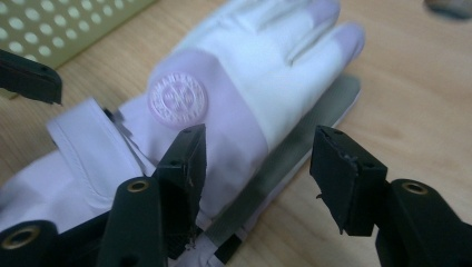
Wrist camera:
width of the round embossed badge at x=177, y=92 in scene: 1 inch
